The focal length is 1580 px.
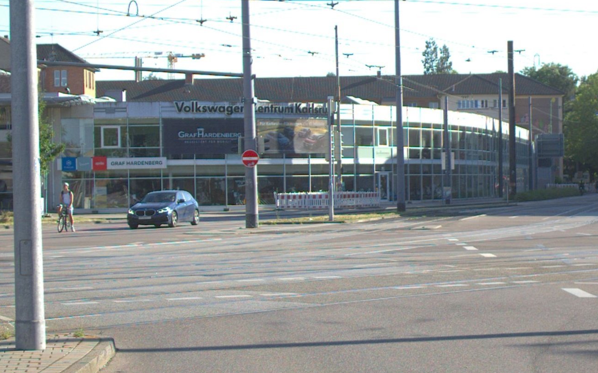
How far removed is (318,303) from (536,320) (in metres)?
3.05

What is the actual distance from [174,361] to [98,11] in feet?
67.6

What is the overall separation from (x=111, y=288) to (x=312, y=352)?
9.71 m

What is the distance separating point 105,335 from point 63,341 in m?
0.63

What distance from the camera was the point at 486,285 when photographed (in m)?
23.3

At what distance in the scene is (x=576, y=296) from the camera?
21140 mm

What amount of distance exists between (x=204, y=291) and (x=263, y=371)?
31.8 feet

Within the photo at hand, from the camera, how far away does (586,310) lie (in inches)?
759

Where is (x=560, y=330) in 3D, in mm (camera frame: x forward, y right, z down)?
(17092, 2841, 1562)

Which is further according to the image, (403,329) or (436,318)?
(436,318)

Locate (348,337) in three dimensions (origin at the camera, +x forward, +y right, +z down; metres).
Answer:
(16.36, 0.51, 1.56)

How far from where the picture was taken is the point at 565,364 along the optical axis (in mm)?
14101

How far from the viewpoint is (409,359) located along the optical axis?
47.2 feet

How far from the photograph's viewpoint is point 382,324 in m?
17.6

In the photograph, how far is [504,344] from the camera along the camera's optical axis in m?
15.8

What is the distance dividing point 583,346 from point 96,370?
5.51 metres

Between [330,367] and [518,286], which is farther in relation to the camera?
[518,286]

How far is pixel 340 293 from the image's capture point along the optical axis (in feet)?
73.0

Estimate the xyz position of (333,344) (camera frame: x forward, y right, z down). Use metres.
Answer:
(15.67, 0.34, 1.56)

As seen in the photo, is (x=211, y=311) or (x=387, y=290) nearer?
(x=211, y=311)

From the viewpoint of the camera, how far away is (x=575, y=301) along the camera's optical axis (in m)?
20.5

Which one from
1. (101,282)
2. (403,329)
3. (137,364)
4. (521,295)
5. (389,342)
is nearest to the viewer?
(137,364)

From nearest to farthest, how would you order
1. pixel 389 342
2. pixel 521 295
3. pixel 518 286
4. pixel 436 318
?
pixel 389 342 → pixel 436 318 → pixel 521 295 → pixel 518 286
